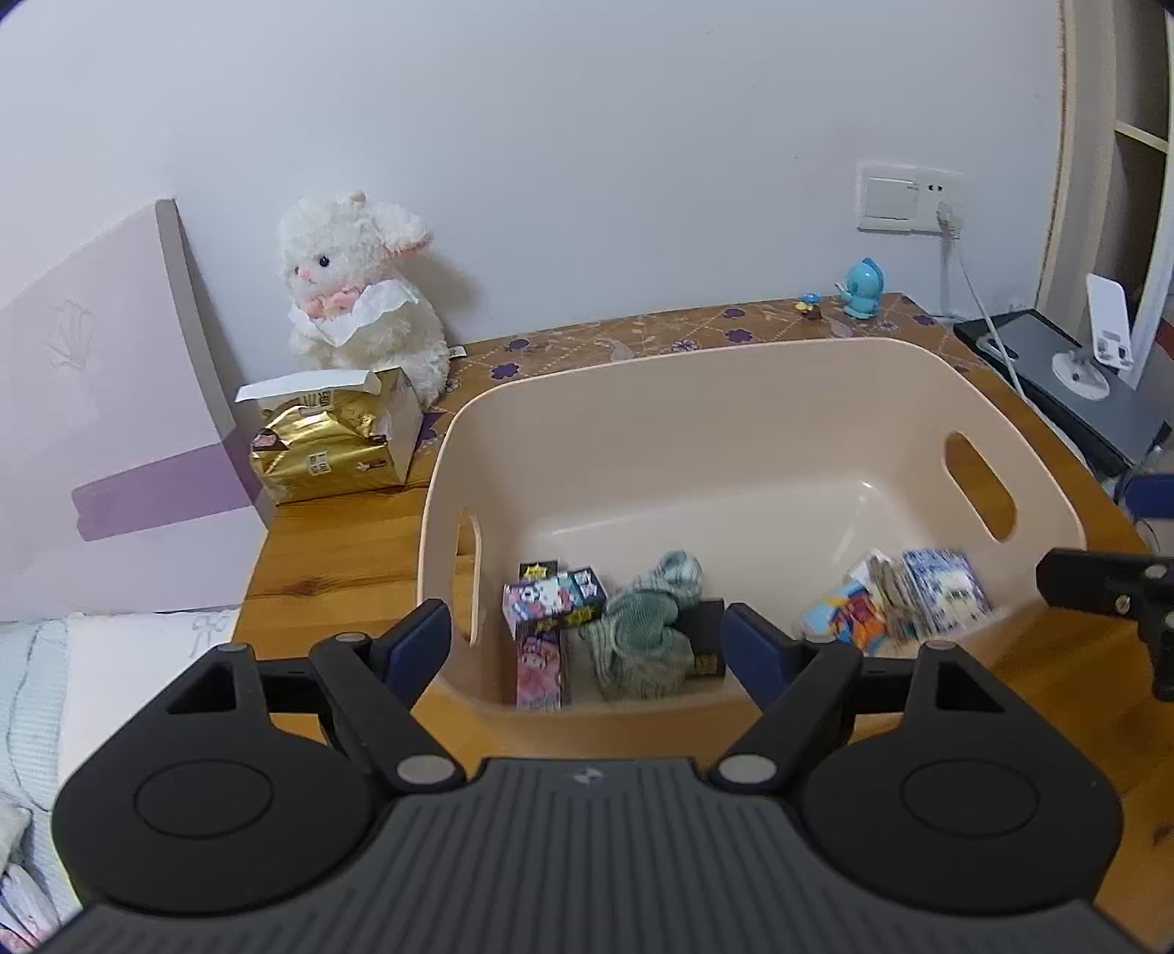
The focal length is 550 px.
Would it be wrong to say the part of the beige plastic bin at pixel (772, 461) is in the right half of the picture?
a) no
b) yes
a) no
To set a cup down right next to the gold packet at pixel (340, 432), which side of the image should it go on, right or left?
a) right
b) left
b) left
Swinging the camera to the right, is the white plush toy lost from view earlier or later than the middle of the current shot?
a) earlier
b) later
a) earlier
